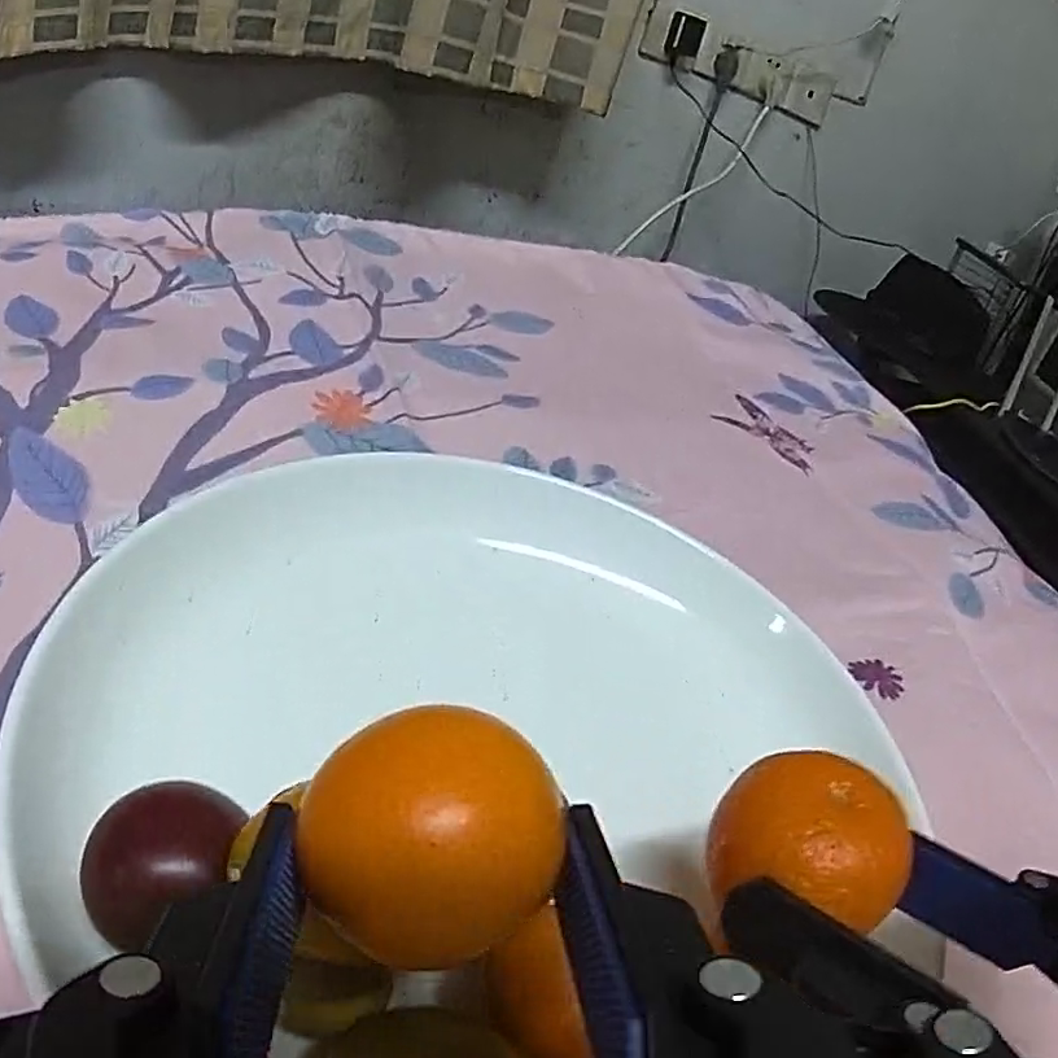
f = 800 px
(1) If this photo were rotated 180 degrees, would the white oval plate seen at x=297, y=602 end up right of centre?
[A] no
[B] yes
Solution: B
(2) To set a cup down as far from the white oval plate seen at x=297, y=602 as possible, which side of the image should it go on, right or left?
[A] right
[B] left
Solution: A
